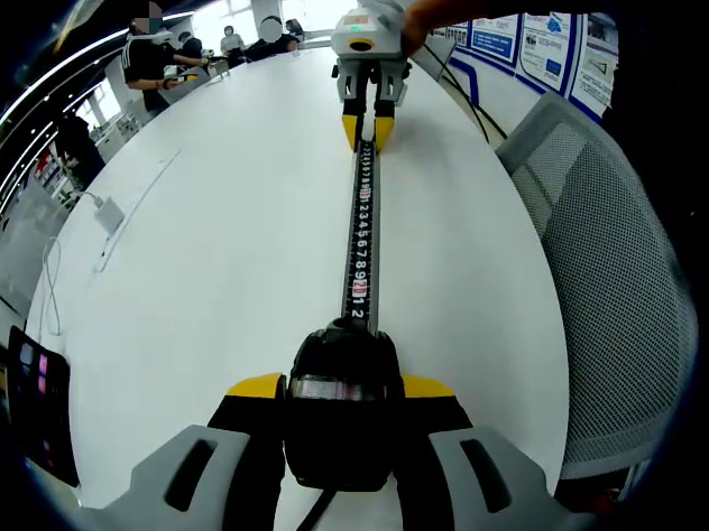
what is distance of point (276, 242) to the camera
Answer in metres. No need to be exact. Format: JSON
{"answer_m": 0.22}

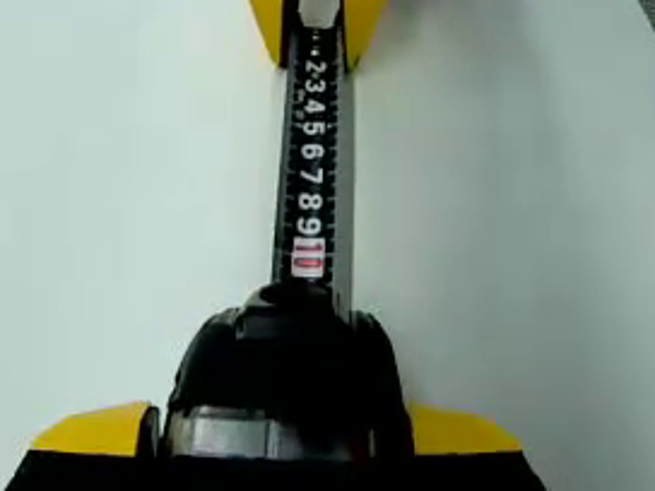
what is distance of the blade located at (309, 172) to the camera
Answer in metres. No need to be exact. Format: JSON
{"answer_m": 0.19}

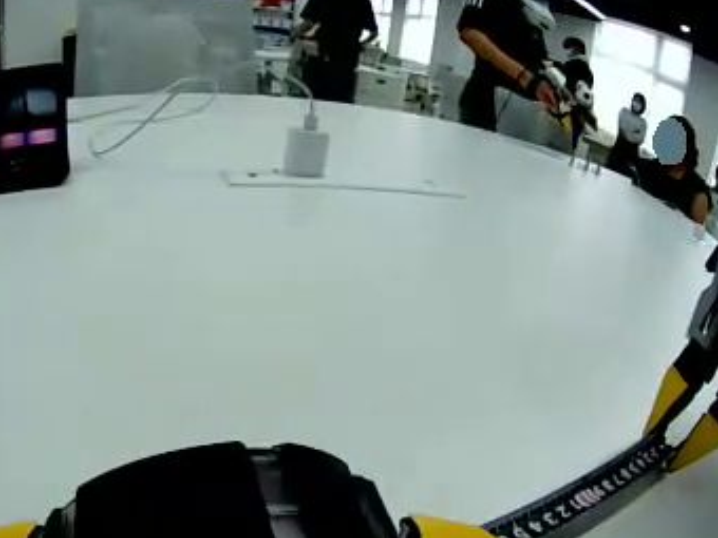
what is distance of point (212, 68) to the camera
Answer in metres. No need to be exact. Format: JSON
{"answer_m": 0.98}

